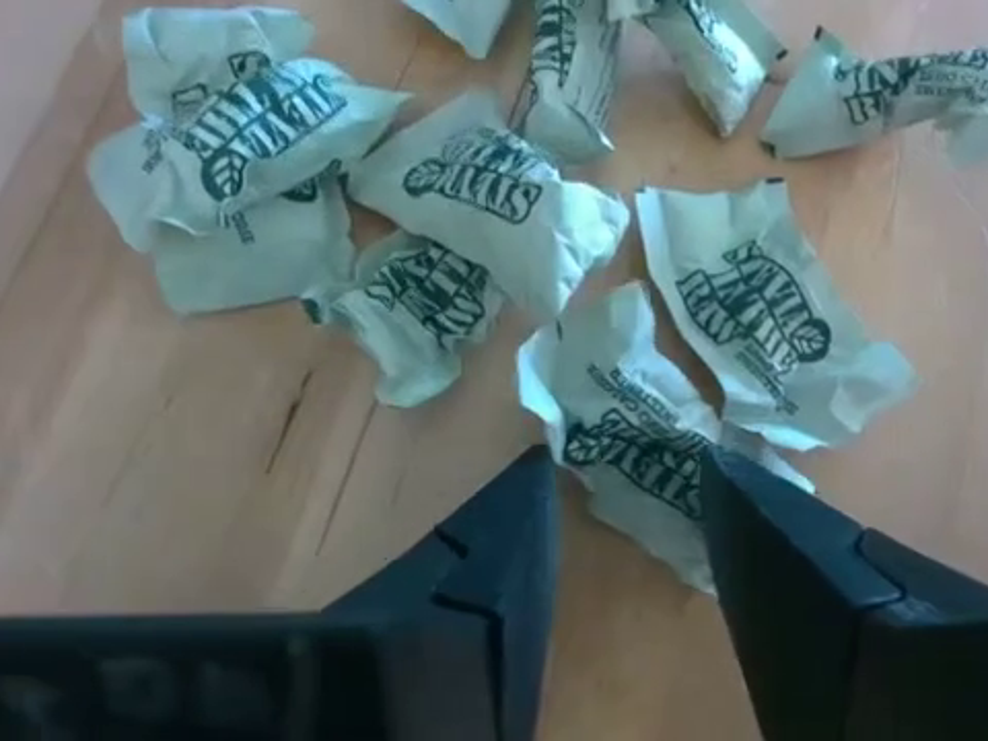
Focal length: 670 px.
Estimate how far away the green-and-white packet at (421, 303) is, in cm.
10.8
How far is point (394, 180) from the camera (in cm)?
11.5
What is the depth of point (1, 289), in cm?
11.1
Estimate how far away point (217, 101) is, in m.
0.103
